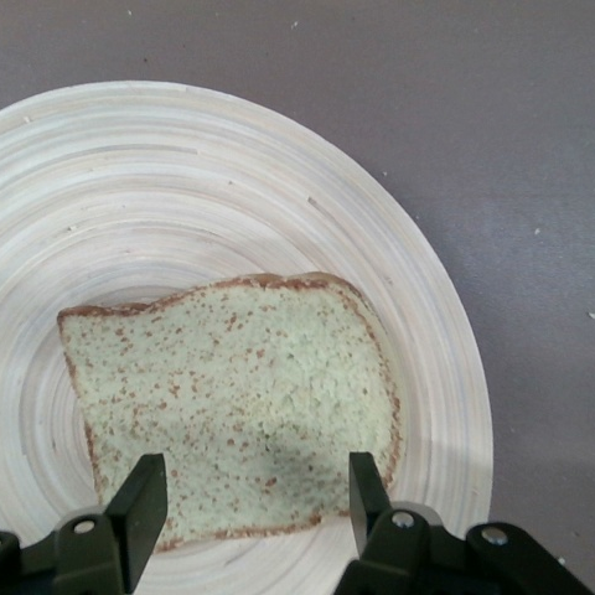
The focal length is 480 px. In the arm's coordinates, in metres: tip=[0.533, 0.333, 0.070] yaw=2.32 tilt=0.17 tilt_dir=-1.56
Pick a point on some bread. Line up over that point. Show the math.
Bread: at (237, 386)
Where the gripper would land: (271, 443)
Gap right in the picture ≈ -0.014 m
Gap up in the picture ≈ 0.024 m
Picture right, in the arm's axes = (cos(yaw), sin(yaw)) = (cos(2.32), sin(2.32)) = (-0.681, 0.732)
Picture up, in the arm's axes = (-sin(yaw), cos(yaw)) = (-0.732, -0.681)
Move = gap right · picture right + gap up · picture up = -0.014 · (-0.681, 0.732) + 0.024 · (-0.732, -0.681) = (-0.008, -0.027) m
Goal = tip + move = (0.533, 0.333) + (-0.008, -0.027) = (0.525, 0.306) m
Length of the move = √((-0.008)² + (-0.027)²) = 0.028 m
Already lined up (within 0.02 m)? 0.028 ≥ 0.02, so no
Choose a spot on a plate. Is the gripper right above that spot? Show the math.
Plate: at (26, 223)
Where the gripper would land: (271, 443)
Gap right in the picture ≈ -0.107 m
Gap up in the picture ≈ 0.094 m
Picture right, in the arm's axes = (cos(yaw), sin(yaw)) = (cos(2.32), sin(2.32)) = (-0.681, 0.732)
Picture up, in the arm's axes = (-sin(yaw), cos(yaw)) = (-0.732, -0.681)
Move = gap right · picture right + gap up · picture up = -0.107 · (-0.681, 0.732) + 0.094 · (-0.732, -0.681) = (0.004, -0.142) m
Goal = tip + move = (0.533, 0.333) + (0.004, -0.142) = (0.537, 0.191) m
Length of the move = √(0.004² + (-0.142)²) = 0.142 m
Lined up (within 0.02 m)? 0.142 ≥ 0.02, so no
